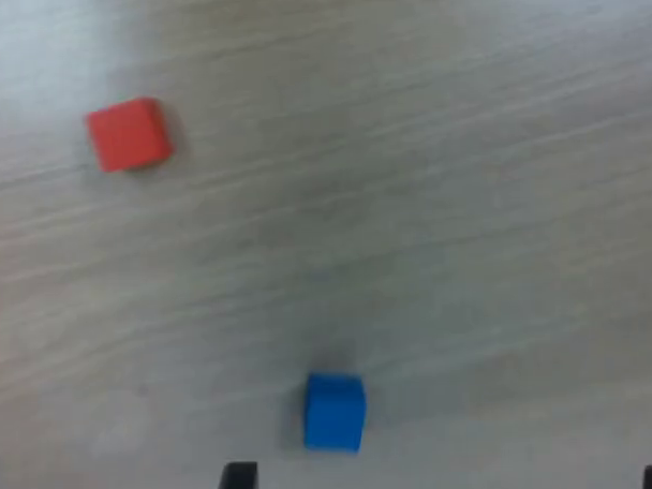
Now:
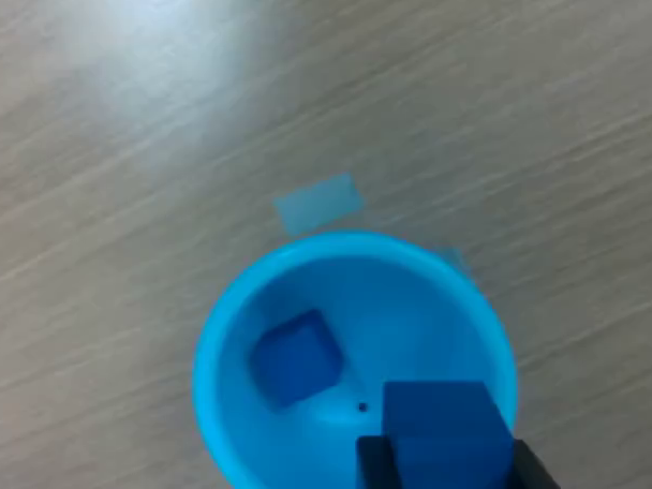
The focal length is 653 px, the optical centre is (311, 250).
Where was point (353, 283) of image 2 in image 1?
out of view
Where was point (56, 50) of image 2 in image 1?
out of view
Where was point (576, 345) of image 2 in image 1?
out of view
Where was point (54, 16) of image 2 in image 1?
out of view
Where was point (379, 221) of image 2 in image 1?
out of view
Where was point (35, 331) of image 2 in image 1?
out of view
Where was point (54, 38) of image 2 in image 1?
out of view
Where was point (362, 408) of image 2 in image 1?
out of view
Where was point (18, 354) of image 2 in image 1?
out of view
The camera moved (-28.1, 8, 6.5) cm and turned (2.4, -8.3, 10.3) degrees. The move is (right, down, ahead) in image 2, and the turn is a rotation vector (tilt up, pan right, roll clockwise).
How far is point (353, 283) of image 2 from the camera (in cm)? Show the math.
Same point in image 1: out of view, so can't triangulate
Depth ≈ 26.5 cm
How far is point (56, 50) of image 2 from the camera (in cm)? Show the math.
Same point in image 1: out of view, so can't triangulate
Depth ≈ 26.3 cm
